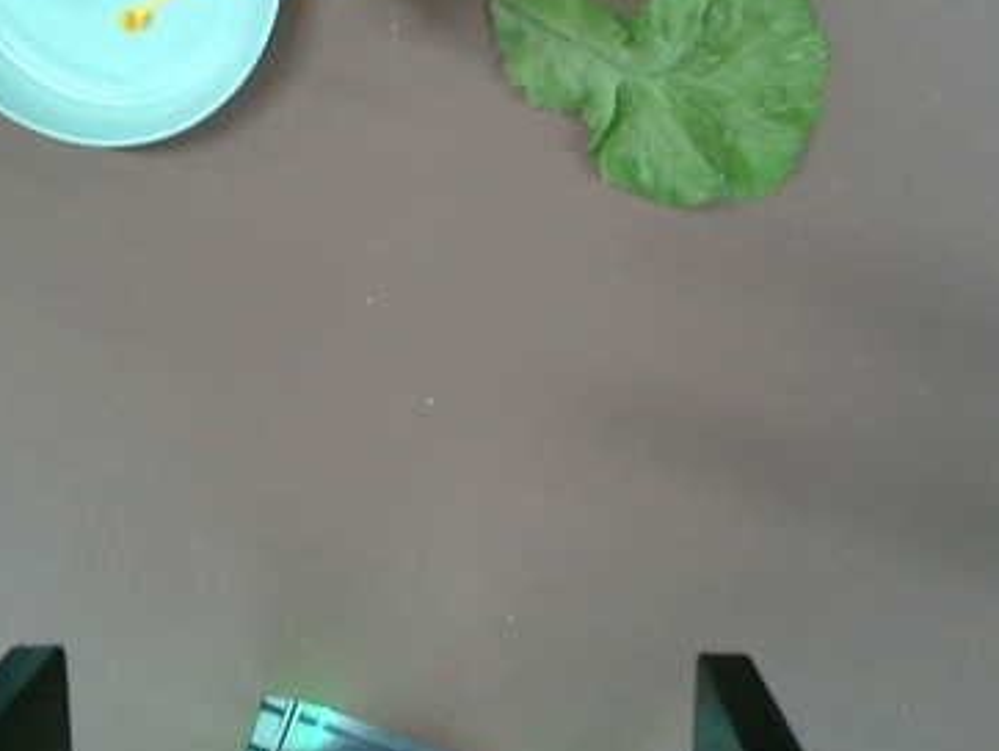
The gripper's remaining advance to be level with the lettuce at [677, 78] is 14in.
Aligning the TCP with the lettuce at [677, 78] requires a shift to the right.
